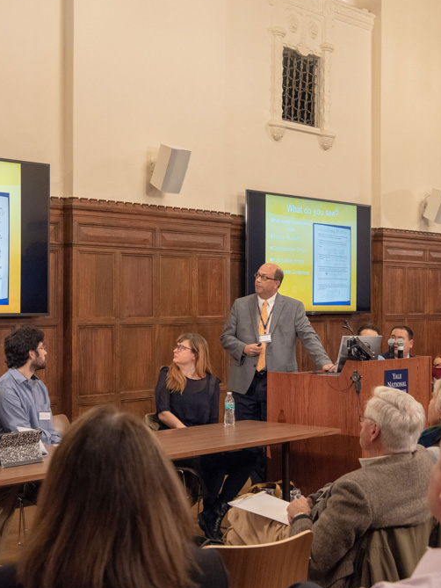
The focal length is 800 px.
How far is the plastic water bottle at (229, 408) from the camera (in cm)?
538.3
